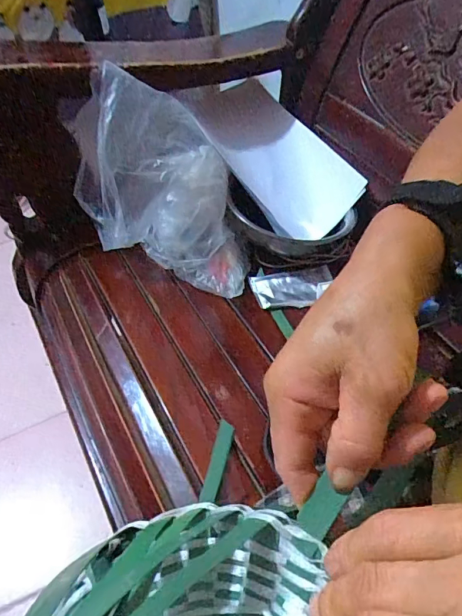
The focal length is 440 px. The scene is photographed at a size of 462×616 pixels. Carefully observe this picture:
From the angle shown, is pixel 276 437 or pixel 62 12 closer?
pixel 276 437

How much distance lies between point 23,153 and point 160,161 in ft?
0.64

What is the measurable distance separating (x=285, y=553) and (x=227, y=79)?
2.156 ft

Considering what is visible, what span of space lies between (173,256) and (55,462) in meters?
0.48

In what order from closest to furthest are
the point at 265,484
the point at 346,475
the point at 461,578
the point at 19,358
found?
the point at 461,578 < the point at 346,475 < the point at 265,484 < the point at 19,358

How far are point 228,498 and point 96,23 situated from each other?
1007mm

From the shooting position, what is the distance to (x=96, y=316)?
0.59 m

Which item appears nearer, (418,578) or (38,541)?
(418,578)

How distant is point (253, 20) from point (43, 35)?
662 millimetres

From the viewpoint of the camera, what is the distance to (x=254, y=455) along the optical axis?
46.8 cm

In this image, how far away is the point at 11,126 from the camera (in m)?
0.58

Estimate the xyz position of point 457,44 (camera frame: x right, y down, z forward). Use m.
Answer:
(0.267, -0.312, 0.514)

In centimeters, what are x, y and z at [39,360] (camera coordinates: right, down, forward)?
(-41.5, 11.4, 94.1)

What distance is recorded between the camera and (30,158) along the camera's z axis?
0.60 meters

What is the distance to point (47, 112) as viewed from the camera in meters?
0.57

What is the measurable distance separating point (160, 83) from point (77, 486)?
0.70m

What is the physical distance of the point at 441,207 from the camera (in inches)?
9.71

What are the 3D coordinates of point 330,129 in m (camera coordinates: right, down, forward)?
(0.156, -0.281, 0.685)

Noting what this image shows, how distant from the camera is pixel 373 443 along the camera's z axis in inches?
7.71

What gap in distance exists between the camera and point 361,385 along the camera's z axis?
0.20 metres

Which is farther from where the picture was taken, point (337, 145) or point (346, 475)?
point (337, 145)

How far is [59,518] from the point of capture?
0.78 metres

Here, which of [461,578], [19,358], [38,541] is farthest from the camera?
[19,358]
